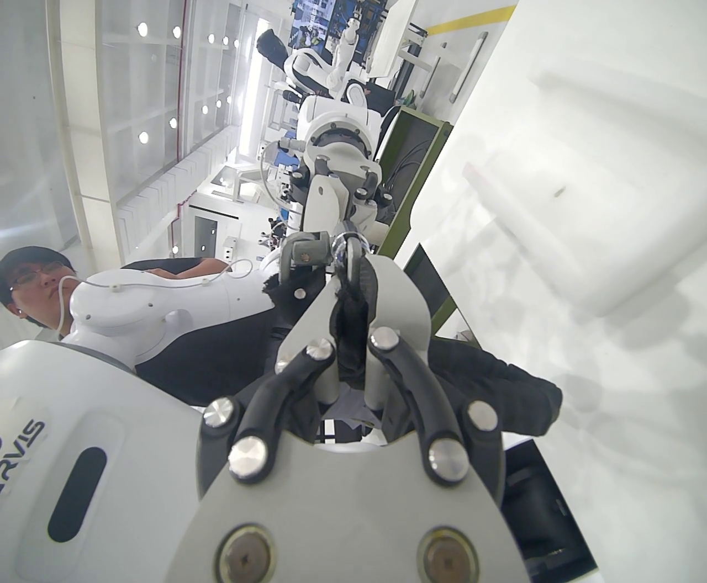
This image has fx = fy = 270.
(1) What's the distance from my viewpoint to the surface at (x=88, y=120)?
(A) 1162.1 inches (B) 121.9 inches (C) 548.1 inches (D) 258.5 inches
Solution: (B)
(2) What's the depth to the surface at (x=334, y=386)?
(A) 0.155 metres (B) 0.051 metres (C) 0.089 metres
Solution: (C)
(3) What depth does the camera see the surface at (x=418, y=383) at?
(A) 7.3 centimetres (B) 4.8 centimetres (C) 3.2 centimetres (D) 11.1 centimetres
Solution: (A)
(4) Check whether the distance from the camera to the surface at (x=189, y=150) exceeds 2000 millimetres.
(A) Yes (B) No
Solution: (A)
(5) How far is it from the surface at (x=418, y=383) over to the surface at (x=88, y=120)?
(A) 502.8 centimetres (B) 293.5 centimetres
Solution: (A)
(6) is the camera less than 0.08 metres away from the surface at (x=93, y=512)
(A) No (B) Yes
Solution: (A)
